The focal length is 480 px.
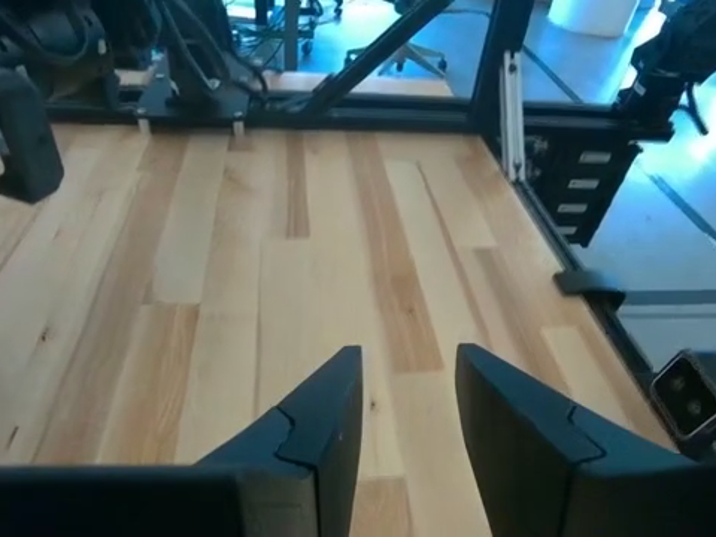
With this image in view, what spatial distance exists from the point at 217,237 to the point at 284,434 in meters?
0.388

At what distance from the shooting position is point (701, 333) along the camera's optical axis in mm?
1564

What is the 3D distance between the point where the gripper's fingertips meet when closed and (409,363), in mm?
242

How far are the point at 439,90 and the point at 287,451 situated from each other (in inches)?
28.07

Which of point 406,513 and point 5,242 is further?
point 5,242

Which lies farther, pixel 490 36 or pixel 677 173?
pixel 677 173

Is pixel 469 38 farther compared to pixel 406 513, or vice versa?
pixel 469 38

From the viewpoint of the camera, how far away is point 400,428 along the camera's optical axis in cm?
30.6

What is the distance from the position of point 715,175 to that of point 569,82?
1104 millimetres

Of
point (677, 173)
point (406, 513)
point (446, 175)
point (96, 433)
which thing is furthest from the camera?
point (677, 173)

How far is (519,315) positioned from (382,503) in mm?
192

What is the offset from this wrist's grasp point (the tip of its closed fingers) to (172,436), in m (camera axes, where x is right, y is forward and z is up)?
(-0.124, 0.182, -0.081)

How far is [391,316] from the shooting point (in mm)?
377

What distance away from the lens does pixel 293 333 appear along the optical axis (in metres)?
0.358

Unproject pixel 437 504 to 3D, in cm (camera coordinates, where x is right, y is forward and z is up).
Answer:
(4.5, 27.1, -13.4)

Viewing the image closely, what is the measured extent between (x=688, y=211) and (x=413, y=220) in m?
2.221

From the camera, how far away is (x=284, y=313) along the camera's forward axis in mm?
371

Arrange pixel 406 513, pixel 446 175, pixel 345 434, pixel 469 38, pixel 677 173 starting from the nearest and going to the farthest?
pixel 345 434 < pixel 406 513 < pixel 446 175 < pixel 677 173 < pixel 469 38

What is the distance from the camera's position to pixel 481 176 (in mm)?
551

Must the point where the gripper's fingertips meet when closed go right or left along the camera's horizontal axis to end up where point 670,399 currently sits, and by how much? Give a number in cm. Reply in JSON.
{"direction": "right", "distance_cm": 19.5}

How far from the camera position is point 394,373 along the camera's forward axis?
33.8cm

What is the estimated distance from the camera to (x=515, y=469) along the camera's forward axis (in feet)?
0.243

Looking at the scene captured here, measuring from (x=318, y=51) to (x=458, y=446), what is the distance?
3.097 m

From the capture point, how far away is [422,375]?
33.8 cm

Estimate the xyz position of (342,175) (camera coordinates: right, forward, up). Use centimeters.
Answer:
(-1.7, 52.9, 10.1)

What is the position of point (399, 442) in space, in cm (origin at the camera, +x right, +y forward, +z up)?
(2.6, 29.9, -10.8)

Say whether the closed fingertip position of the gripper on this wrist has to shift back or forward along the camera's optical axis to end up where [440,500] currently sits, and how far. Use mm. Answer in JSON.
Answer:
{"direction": "forward", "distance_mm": 164}
